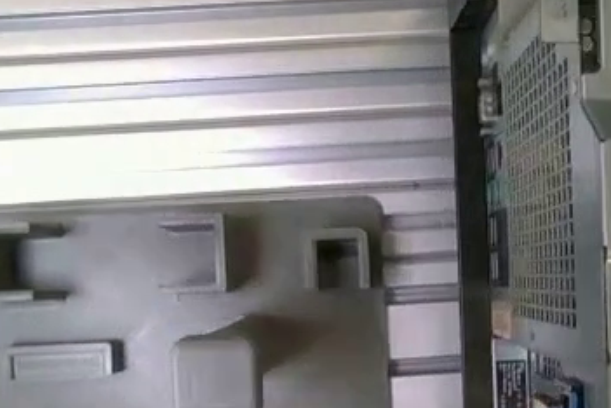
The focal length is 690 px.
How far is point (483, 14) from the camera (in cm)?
33.2
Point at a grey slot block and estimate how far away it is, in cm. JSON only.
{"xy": [54, 361], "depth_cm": 35.8}
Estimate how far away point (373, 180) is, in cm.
37.4
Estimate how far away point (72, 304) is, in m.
0.36
